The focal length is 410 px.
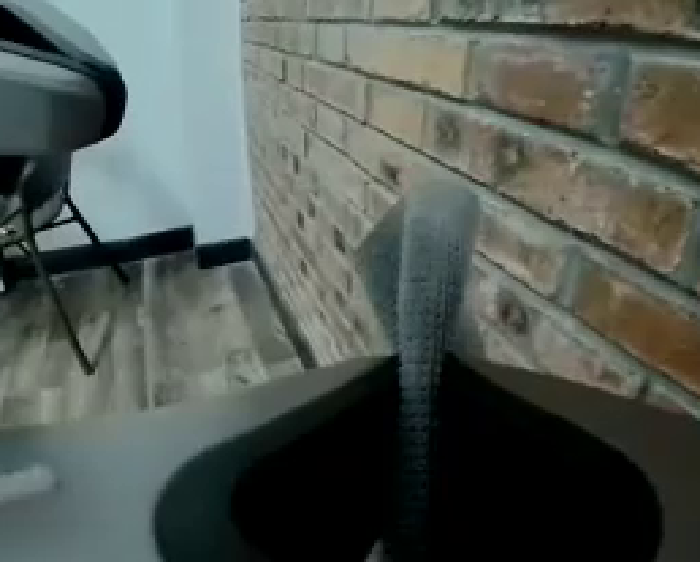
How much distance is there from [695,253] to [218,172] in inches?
53.81

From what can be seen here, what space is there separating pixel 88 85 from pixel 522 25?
0.793 feet

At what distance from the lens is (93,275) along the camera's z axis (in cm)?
146.3

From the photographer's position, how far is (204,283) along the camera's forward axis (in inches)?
56.31

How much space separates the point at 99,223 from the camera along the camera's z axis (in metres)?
1.43

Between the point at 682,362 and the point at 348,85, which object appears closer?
the point at 682,362

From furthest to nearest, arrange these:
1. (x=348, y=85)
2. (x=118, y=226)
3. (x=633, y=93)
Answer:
(x=118, y=226)
(x=348, y=85)
(x=633, y=93)

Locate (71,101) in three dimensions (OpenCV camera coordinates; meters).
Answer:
(-0.086, -0.048, 0.107)

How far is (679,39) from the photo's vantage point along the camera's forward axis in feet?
0.42

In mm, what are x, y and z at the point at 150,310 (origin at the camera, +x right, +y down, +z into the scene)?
(-632, 114, 1314)

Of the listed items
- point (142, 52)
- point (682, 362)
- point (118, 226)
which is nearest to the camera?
point (682, 362)

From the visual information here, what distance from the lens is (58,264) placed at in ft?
4.71

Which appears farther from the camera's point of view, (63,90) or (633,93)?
(633,93)

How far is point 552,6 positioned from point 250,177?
123.5 centimetres

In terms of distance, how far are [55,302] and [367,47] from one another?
106.6 cm

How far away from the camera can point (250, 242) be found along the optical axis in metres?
1.51

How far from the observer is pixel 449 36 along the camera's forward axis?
27.9 cm

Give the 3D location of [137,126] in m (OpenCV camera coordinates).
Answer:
(-0.734, -0.477, 1.269)

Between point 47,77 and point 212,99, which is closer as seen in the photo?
point 47,77

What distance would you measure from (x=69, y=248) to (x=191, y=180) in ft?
1.84

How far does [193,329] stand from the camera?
4.075ft

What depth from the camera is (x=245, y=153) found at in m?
1.32

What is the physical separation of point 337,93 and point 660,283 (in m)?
0.46
